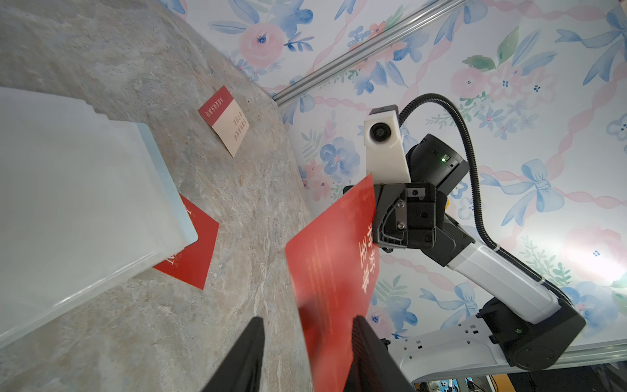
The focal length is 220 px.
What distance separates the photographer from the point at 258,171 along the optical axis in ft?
1.63

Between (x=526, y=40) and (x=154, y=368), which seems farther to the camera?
(x=526, y=40)

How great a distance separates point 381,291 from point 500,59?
742 millimetres

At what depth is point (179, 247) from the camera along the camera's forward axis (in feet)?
0.80

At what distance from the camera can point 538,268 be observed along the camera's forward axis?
0.62 m

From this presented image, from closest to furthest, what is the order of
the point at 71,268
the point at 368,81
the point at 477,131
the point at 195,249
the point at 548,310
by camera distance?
the point at 71,268, the point at 195,249, the point at 548,310, the point at 477,131, the point at 368,81

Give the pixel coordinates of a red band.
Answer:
(216, 105)

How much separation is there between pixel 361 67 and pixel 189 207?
2.360 ft

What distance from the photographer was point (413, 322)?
0.74 m

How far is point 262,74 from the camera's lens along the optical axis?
0.68 m

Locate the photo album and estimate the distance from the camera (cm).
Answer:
(85,203), 18.6 cm

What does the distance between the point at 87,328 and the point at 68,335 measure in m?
0.01

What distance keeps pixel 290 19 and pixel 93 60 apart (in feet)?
1.47

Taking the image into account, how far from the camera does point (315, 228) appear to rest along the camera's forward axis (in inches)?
3.72

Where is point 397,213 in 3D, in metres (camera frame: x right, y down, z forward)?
(0.095, 0.014, 0.233)

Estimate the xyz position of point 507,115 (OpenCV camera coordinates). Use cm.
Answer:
(56.7, -22.4, 62.3)

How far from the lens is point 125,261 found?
0.615 ft

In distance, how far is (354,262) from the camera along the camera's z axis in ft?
0.45

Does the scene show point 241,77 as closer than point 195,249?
No
